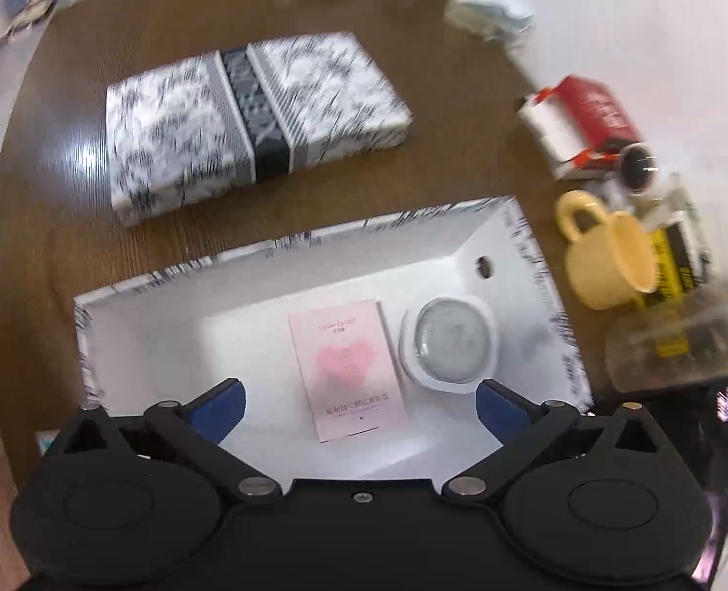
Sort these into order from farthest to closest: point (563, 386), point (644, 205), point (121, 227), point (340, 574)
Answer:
point (644, 205) → point (121, 227) → point (563, 386) → point (340, 574)

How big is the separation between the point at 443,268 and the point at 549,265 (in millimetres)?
138

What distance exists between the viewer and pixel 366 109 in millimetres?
302

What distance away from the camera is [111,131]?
0.773ft

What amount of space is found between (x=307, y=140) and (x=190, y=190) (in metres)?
0.106

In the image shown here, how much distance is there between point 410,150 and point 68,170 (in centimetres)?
35.5

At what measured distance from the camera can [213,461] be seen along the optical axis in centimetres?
6.2

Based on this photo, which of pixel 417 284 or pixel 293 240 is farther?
pixel 417 284

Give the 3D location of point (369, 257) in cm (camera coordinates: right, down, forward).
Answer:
(0.4, -2.7, 25.4)

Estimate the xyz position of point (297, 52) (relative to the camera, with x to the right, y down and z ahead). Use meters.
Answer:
(-0.067, -0.249, 0.304)

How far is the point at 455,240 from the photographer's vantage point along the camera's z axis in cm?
28.1

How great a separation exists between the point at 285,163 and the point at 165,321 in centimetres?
16.3

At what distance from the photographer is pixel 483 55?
17.48 inches

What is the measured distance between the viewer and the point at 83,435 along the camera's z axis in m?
0.064

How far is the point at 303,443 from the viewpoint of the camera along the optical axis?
0.807 feet

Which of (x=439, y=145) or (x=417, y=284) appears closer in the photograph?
(x=417, y=284)

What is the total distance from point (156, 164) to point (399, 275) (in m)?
0.222

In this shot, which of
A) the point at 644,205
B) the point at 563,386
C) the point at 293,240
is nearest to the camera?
the point at 293,240

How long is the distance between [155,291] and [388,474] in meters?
0.208

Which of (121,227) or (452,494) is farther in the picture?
(121,227)

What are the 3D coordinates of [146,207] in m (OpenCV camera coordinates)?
(-0.179, -0.073, 0.252)

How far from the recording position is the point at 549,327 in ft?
0.751

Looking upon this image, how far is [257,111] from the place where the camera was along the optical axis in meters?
0.273
